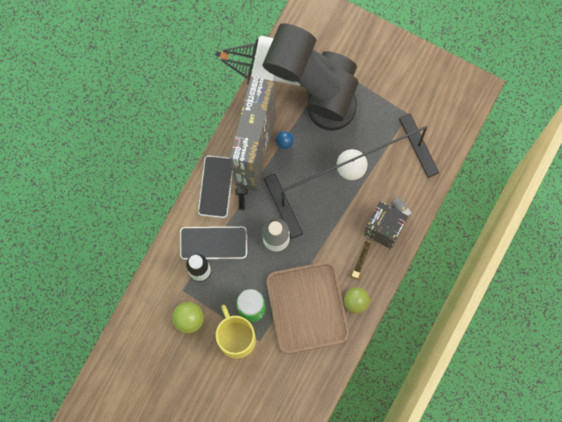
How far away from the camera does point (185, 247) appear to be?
3.15 meters

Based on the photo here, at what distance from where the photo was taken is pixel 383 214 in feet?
10.01

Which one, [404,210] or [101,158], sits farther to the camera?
[101,158]

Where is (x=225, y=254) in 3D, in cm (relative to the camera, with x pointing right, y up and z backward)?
(-13.0, -10.2, -315.0)

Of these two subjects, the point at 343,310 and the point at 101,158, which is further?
the point at 101,158

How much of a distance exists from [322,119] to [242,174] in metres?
0.27

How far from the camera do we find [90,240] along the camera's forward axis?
13.070ft

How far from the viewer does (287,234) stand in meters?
3.05

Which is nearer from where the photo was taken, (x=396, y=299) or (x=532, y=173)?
(x=532, y=173)

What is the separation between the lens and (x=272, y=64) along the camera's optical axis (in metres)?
2.90

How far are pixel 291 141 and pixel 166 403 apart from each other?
0.68 meters

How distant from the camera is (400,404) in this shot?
134.13 inches

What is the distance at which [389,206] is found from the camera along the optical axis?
3.05 meters

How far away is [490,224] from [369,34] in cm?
70.0

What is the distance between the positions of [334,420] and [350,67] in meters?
1.19

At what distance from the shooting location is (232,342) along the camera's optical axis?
10.219 ft

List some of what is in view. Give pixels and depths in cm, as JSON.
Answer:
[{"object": "bottle", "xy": [275, 235], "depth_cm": 302.1}, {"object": "ball", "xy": [284, 140], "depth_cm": 316.6}]

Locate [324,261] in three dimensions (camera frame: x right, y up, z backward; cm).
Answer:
(10.3, -12.0, -315.3)
